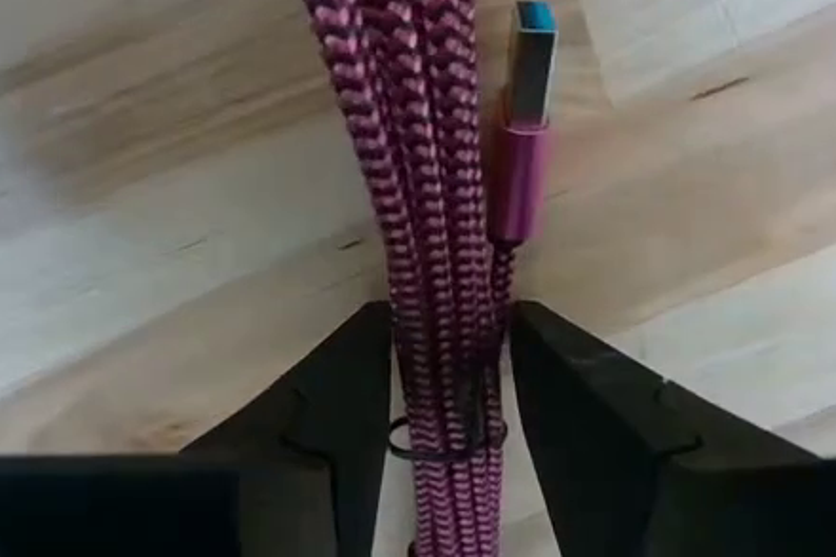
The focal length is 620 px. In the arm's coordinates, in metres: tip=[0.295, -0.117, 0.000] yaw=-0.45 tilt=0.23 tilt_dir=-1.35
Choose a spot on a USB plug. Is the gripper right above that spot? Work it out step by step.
USB plug: at (523, 73)
Where the gripper would land: (453, 328)
Error right in the picture ~ 0.008 m
Error up in the picture ~ 0.045 m
Picture right, in the arm's axes = (cos(yaw), sin(yaw)) = (cos(-0.45), sin(-0.45)) = (0.900, -0.435)
Picture up, in the arm's axes = (-sin(yaw), cos(yaw)) = (0.435, 0.900)
Move = error right * picture right + error up * picture up = 0.008 * (0.900, -0.435) + 0.045 * (0.435, 0.900) = (0.027, 0.037) m
New position = tip + move = (0.295, -0.117) + (0.027, 0.037) = (0.322, -0.080) m
Distance to move = sqrt(0.027**2 + 0.037**2) = 0.046 m
Lined up (within 0.02 m)? 0.046 >= 0.02, so no
